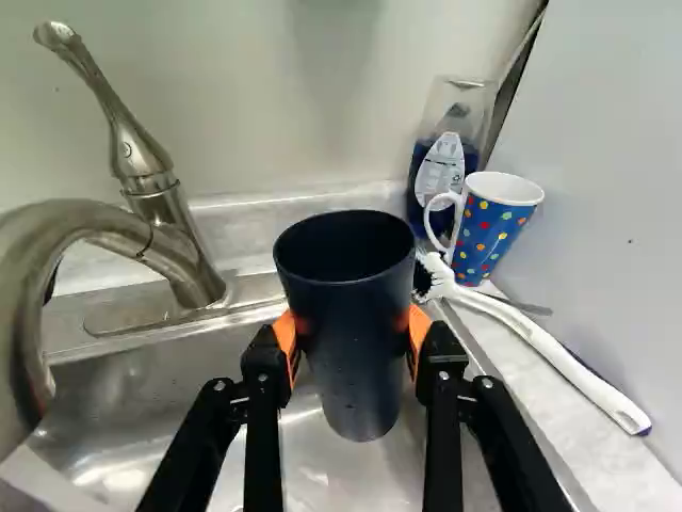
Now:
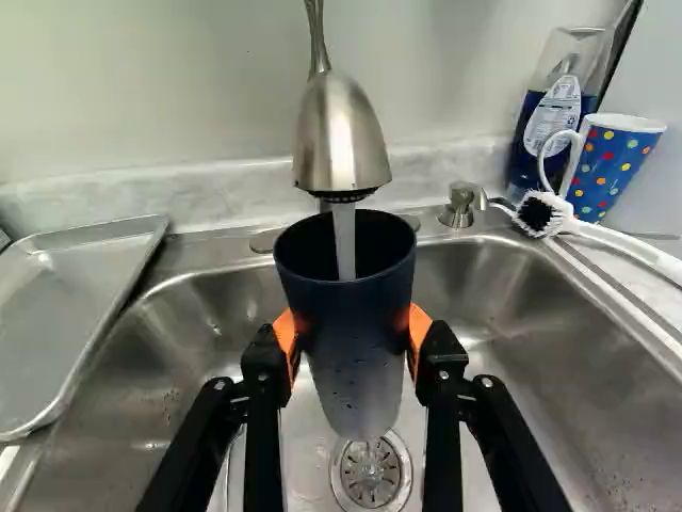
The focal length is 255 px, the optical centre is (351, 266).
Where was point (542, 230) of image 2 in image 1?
[425, 297]
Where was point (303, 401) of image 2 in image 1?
hidden
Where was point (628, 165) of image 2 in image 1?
[504, 235]
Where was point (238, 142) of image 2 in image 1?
[65, 191]
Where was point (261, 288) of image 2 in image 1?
[100, 378]
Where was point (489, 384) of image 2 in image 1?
on the gripper
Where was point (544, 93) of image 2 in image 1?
[428, 147]
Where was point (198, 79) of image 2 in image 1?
out of view
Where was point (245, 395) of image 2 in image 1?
on the gripper
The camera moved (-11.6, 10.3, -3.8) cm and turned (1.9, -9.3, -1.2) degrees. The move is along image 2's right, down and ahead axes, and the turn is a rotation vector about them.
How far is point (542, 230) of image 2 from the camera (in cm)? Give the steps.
Same point in image 1: (425, 297)
Lens distortion: small
With the camera's turn undone = (425, 297) rotated by (-1.9, 9.3, 1.2) degrees = (472, 310)
Parallax in y = 310 - 230 = 80 px
Pixels from centre = 310 - 266 = 44 px
Depth = (focal length × move down - pixels from centre × move ahead) / parallax = (255 × 10.3 - 44 × (-3.8)) / 80 = (2626.5 - (-167.2)) / 80 = 2793.7 / 80 = 34.9 cm
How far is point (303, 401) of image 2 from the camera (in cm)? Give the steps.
Same point in image 1: hidden, so can't triangulate
Estimated depth ≈ 40.8 cm
